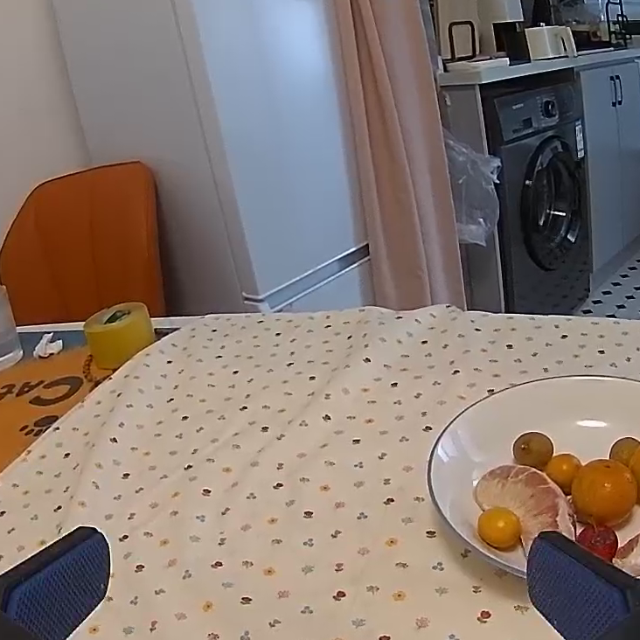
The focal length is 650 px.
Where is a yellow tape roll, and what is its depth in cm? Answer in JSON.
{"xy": [119, 331], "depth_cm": 71.3}
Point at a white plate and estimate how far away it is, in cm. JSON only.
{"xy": [585, 413], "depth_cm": 44.3}
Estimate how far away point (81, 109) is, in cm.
136.9
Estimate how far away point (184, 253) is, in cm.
131.8
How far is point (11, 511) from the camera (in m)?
0.500
